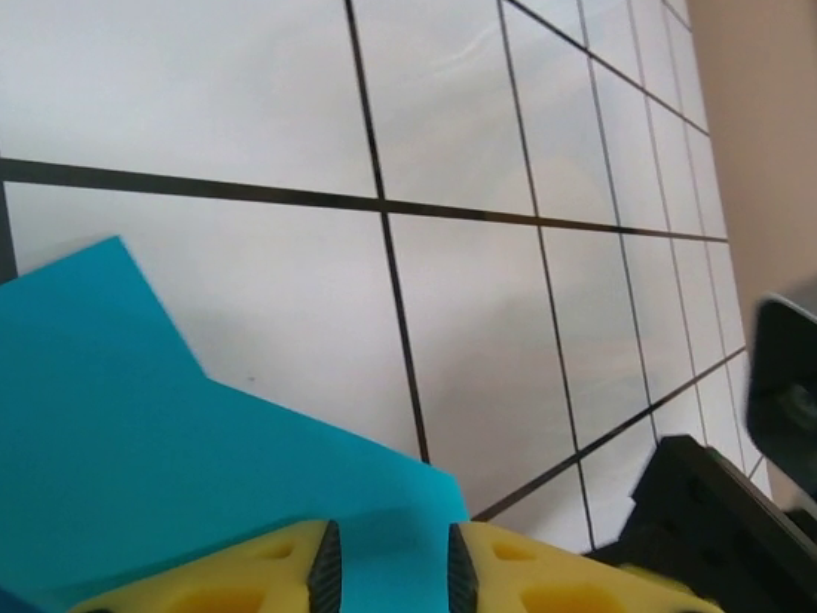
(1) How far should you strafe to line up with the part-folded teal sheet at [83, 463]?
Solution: left by 4.4 cm
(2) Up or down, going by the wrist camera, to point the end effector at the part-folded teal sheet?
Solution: up
